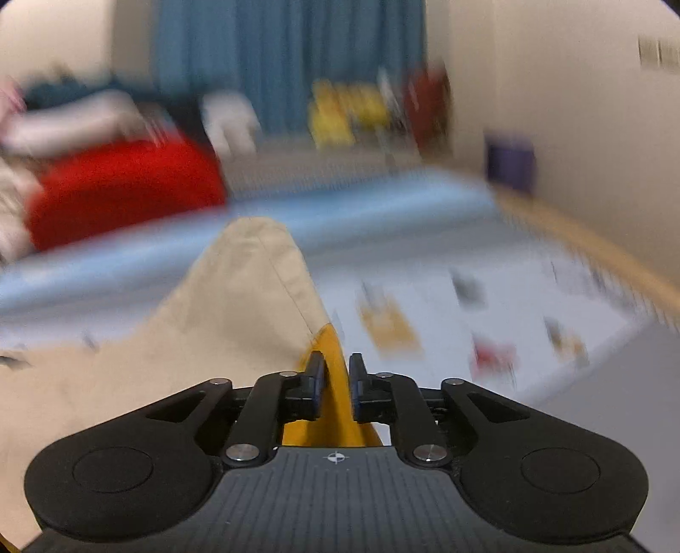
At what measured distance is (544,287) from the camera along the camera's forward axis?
49.4 centimetres

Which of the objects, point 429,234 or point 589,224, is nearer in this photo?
point 429,234

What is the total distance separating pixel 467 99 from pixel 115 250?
55.84 inches

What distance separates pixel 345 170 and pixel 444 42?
2.634 ft

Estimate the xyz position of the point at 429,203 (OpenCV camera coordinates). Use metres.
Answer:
(0.244, -0.218, 0.806)

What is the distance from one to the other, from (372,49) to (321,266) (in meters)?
1.757

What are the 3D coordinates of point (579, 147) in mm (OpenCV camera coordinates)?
(879, -501, 826)

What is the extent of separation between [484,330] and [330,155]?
1.014 metres

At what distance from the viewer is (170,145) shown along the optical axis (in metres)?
0.723

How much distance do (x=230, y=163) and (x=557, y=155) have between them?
128.3 cm

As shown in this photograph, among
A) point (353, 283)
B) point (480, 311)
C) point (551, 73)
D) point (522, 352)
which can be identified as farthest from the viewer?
point (551, 73)

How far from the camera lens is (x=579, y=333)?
37.4 centimetres

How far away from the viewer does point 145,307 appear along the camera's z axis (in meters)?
0.474

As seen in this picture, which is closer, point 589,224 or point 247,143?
point 589,224

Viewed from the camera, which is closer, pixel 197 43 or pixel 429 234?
pixel 429 234

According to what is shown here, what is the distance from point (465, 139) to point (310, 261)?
1074 millimetres

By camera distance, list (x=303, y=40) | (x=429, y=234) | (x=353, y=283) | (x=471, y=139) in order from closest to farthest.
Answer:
1. (x=353, y=283)
2. (x=429, y=234)
3. (x=471, y=139)
4. (x=303, y=40)

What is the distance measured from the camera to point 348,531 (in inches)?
1.48

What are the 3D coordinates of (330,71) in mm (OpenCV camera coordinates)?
(-44, -1290, 1614)

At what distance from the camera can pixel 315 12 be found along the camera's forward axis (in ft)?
4.542

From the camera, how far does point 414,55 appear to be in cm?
158.6

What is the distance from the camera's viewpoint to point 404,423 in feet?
0.224

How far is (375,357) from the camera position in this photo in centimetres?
36.9
